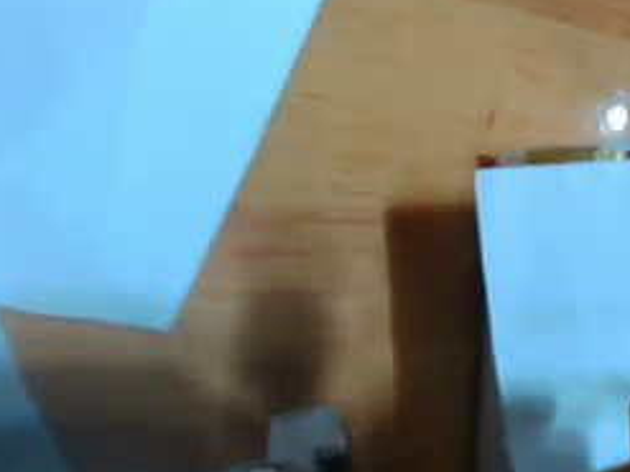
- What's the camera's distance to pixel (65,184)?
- about 28.2 centimetres
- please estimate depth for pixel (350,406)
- about 31.2 centimetres
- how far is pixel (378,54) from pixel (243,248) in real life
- about 6.5 centimetres
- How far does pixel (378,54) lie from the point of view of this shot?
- about 31.1 centimetres
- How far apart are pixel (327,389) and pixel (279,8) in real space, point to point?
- about 10.1 centimetres
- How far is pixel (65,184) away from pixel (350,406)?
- about 9.6 centimetres
